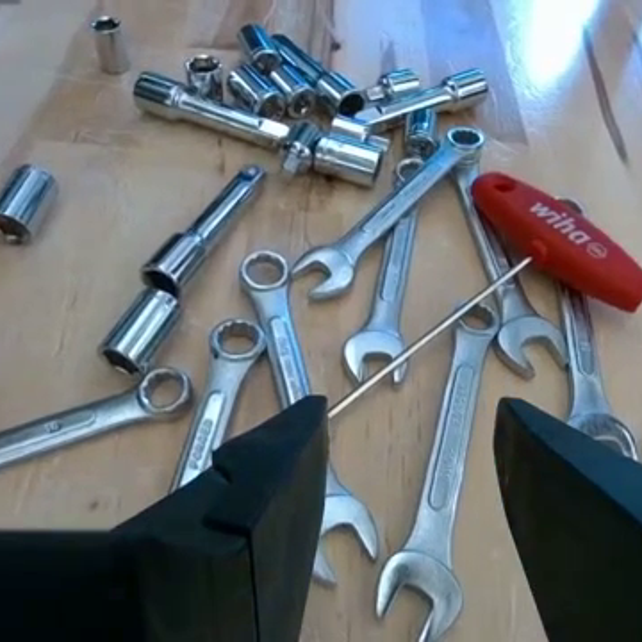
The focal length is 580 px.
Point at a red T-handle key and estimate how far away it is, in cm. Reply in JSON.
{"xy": [573, 250], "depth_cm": 20.9}
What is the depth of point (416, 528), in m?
0.163
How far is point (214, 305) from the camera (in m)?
0.205
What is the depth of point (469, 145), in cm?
25.7
